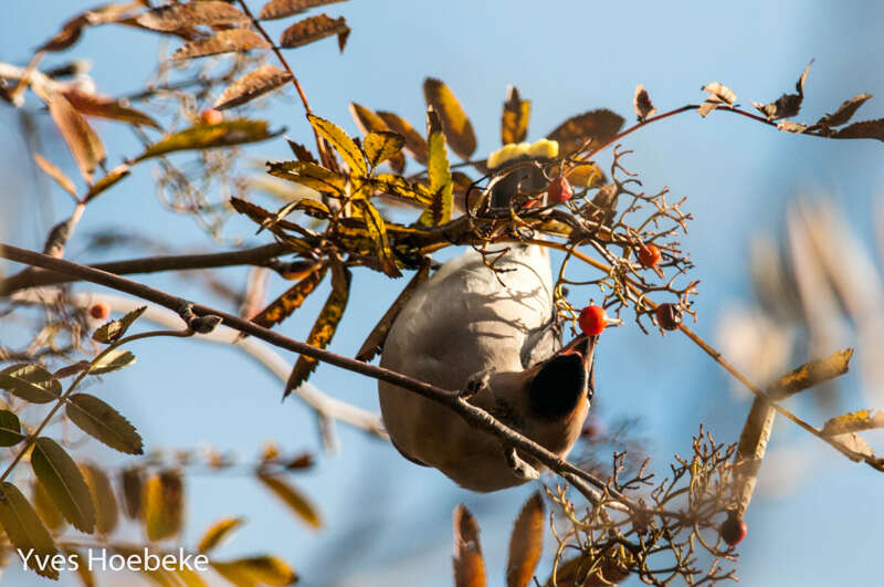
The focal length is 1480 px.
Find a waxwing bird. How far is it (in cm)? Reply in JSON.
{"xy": [491, 355], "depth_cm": 53.3}
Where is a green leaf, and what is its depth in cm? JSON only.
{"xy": [211, 137], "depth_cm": 45.7}
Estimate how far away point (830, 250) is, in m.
0.405
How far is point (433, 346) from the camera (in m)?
0.534
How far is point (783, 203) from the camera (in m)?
0.408
